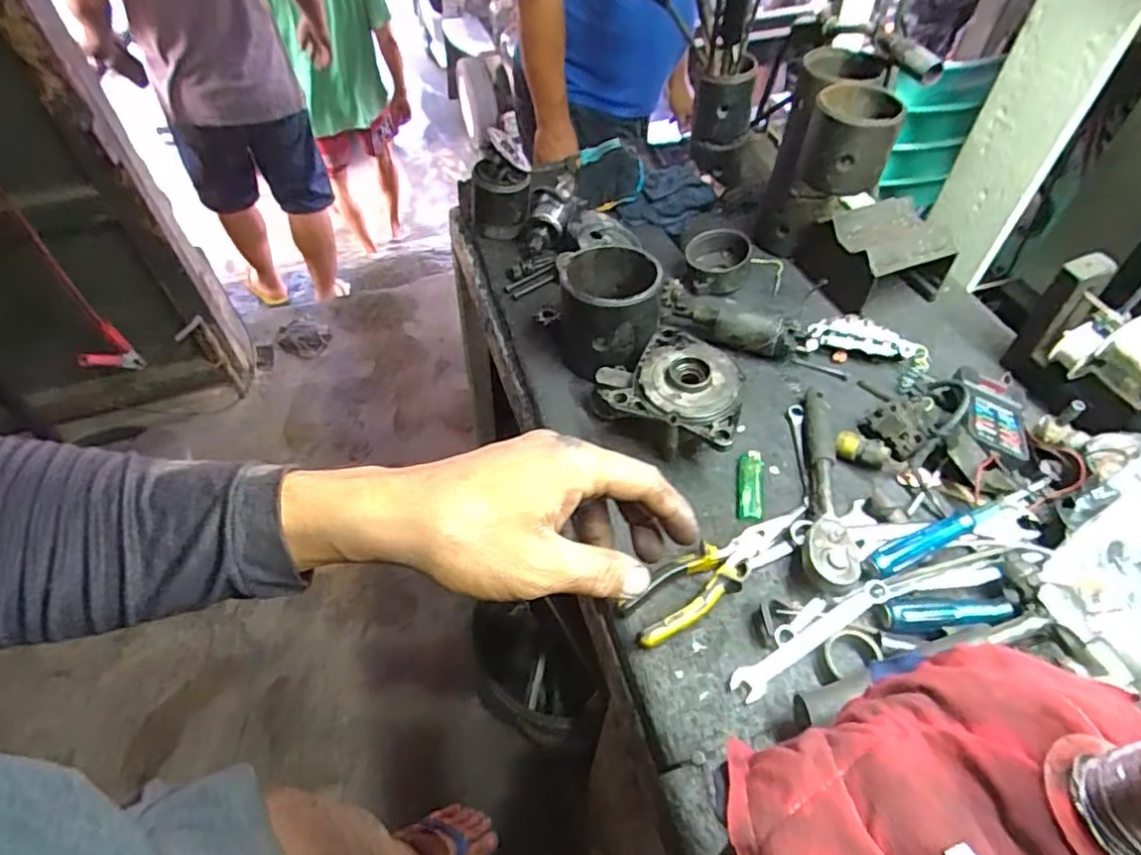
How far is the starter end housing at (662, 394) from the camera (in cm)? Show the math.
Edge pixels: (593, 390), (742, 390)
Physical size parallel to the image plane ≈ 15.2 cm
Size in the image = 742 - 593 = 149 px
Focal length ≈ 630 px
Distance = focal length · physical size / size in the image = 630 · 15.2 / 149 = 64.3 cm
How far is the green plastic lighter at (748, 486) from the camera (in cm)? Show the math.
Edge pixels: (751, 449), (749, 522)
Physical size parallel to the image plane ≈ 7.2 cm
Size in the image = √((751 - 749)² + (522 - 449)²) = 73 px
Distance = focal length · physical size / size in the image = 630 · 7.2 / 73 = 62.1 cm
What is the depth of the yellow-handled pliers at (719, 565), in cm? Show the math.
Edge pixels: (636, 638), (811, 522)
Physical size parallel to the image plane ≈ 18.5 cm
Size in the image = √((811 - 636)² + (638 - 522)²) = 210 px
Distance = focal length · physical size / size in the image = 630 · 18.5 / 210 = 55.5 cm
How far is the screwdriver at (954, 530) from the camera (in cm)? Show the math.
Edge pixels: (862, 570), (1050, 483)
Physical size parallel to the image plane ≈ 18.1 cm
Size in the image = √((1050 - 862)² + (570 - 483)²) = 207 px
Distance = focal length · physical size / size in the image = 630 · 18.1 / 207 = 55.1 cm
